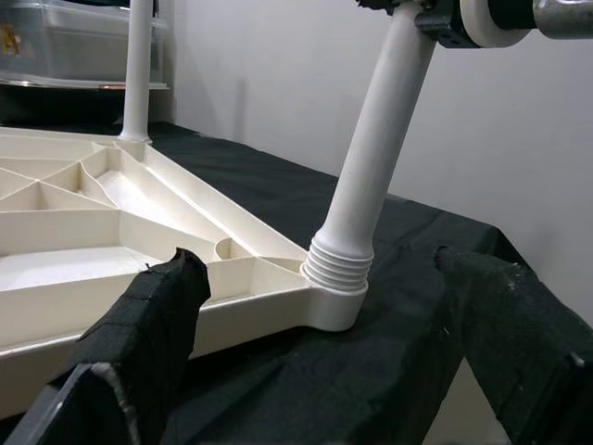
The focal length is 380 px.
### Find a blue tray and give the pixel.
no blue tray in this image

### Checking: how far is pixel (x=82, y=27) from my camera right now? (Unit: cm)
~69.7 centimetres

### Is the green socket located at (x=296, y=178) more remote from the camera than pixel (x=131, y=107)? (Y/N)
green socket not visible

